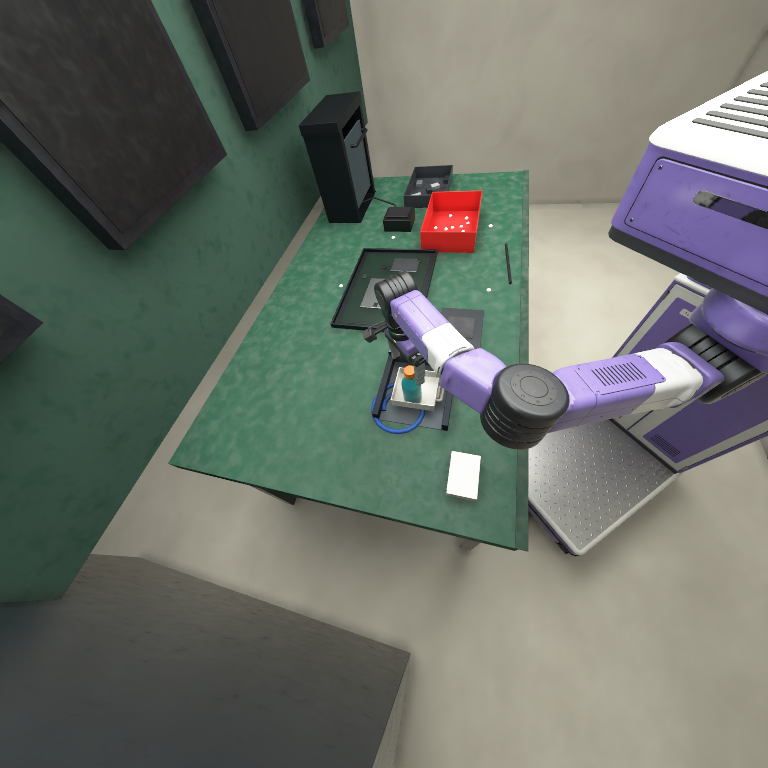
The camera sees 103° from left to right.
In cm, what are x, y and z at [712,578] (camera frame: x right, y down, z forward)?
(138.8, 82.2, 127.8)

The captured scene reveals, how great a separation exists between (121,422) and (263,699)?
0.824 meters

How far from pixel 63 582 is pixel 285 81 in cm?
196.6

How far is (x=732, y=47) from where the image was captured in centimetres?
188.8

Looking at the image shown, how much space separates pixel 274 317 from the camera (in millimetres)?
1327

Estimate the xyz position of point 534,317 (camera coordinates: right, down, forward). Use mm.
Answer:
(1075, -475, 2161)

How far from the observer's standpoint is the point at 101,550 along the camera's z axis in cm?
171.4

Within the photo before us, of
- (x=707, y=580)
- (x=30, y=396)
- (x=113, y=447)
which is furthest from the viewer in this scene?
(x=707, y=580)

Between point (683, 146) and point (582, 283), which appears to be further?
point (582, 283)

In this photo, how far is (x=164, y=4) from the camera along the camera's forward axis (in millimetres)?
890

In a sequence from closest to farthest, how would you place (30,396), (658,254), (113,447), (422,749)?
(658,254)
(30,396)
(113,447)
(422,749)

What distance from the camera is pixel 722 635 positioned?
1185 mm

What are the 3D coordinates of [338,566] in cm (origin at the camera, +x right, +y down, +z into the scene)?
(-22.6, 90.6, 150.2)

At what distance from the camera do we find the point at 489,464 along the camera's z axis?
0.861m

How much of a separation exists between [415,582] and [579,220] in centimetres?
310.9

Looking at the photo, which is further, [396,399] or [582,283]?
[582,283]

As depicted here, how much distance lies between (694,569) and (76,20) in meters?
2.631

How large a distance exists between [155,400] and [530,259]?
8.821 ft

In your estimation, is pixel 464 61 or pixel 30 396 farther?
pixel 464 61

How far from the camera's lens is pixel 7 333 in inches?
24.28

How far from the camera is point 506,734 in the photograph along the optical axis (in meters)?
1.128

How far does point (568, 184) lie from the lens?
2.693m

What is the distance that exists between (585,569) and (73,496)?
1.904 meters
